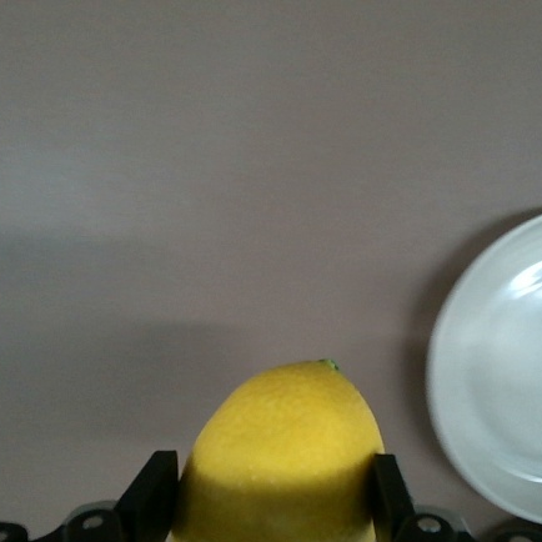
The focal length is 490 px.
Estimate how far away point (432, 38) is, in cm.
28.5
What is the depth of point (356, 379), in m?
0.300
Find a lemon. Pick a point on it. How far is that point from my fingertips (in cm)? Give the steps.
Where the fingertips would meet: pixel (274, 488), depth ~ 16.4 cm
Lemon: pixel (271, 523), depth ~ 12.9 cm
Forward = object depth - fingertip depth = 12.9 - 16.4 = -3.5 cm
Right of the fingertips ~ 0.1 cm
Down from the fingertips ~ -0.4 cm
Distance = sqrt(forward**2 + right**2 + down**2) = sqrt((-3.5)**2 + 0.1**2 + (-0.4)**2) = 3.5 cm
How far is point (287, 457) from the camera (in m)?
0.136
